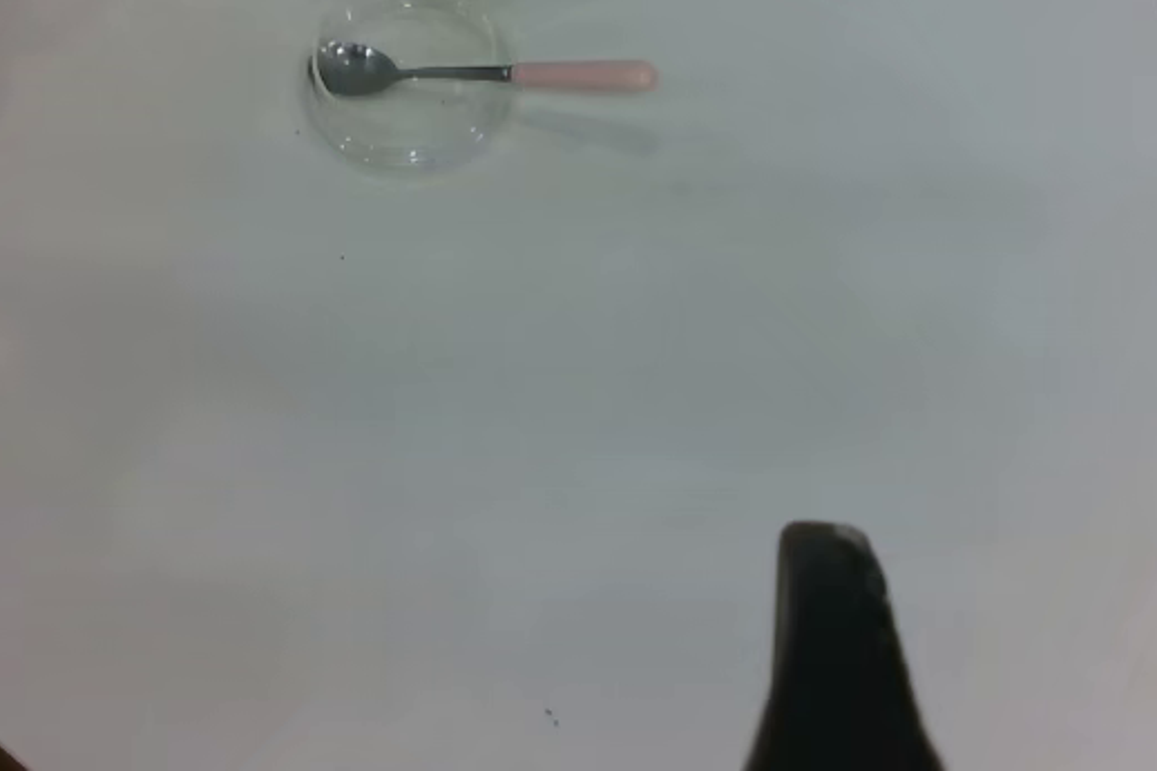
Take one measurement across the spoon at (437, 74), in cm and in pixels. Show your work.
Actual size ≈ 13.8 cm
Edge pixels: (311, 66), (650, 88)
Size in pixels = √((650 - 311)² + (88 - 66)²) = 340 px
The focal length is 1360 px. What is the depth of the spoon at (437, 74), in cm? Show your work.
Depth = focal length · actual size / size in pixels = 1360 · 13.8 / 340 = 55.2 cm
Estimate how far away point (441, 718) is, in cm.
43.9
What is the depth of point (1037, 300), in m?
0.516
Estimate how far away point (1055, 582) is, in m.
0.464
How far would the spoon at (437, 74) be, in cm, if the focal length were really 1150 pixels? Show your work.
Depth = focal length · actual size / size in pixels = 1150 · 13.8 / 340 = 46.7 cm
